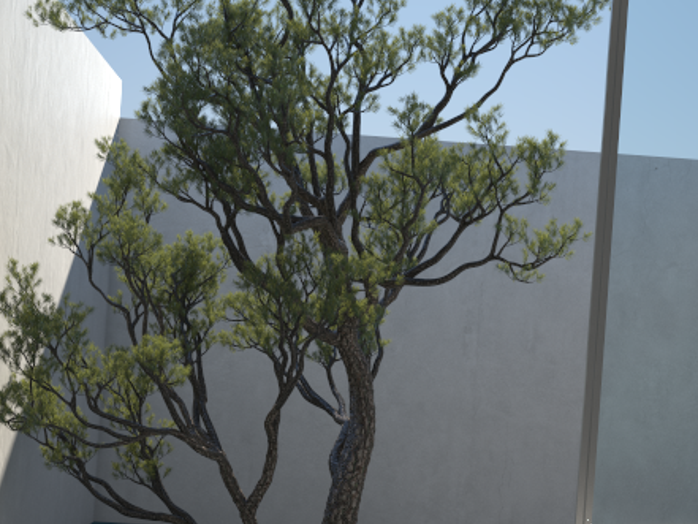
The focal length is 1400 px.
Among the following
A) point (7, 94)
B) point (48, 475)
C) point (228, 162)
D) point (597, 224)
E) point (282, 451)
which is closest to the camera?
point (597, 224)

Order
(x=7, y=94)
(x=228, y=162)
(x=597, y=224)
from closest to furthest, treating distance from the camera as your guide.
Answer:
(x=597, y=224) < (x=228, y=162) < (x=7, y=94)

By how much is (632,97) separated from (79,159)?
516cm

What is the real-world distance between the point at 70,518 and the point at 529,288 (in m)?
3.43

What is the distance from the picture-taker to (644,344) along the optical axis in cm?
373

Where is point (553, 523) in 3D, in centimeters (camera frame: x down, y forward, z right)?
(180, 950, 141)

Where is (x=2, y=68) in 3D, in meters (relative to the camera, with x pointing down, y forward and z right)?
(-0.86, 6.47, -1.56)

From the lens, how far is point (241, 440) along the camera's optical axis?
953 centimetres

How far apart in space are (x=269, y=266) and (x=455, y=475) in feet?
12.5

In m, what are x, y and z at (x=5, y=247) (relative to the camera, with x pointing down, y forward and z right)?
(-0.06, 6.68, -1.62)

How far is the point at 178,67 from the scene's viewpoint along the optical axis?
590 cm

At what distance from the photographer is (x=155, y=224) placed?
963cm

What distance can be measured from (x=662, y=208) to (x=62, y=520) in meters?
5.55

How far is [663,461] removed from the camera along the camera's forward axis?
12.2 feet

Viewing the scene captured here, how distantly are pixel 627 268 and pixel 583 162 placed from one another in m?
6.03

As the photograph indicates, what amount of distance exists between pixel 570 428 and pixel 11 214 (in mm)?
4401

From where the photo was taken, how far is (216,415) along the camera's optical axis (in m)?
9.54

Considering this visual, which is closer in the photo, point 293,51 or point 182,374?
point 182,374

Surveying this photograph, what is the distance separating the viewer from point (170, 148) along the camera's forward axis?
237 inches

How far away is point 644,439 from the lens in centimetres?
371

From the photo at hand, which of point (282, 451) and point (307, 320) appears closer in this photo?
point (307, 320)

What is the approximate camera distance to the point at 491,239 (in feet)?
31.6

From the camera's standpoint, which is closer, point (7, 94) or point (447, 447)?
point (7, 94)
